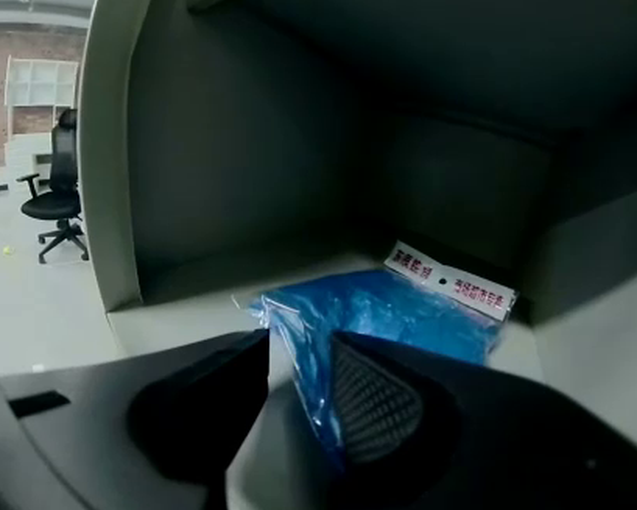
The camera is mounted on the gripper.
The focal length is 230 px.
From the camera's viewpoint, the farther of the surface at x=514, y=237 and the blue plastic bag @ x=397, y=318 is the surface at x=514, y=237.
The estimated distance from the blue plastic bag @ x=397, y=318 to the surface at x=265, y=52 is 23.0 centimetres.
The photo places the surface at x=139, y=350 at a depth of 10.7 centimetres.
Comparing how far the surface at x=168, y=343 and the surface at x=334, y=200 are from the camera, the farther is the surface at x=334, y=200.
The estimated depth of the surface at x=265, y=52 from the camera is 14.6 centimetres.
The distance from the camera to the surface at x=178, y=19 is 8.6 centimetres.
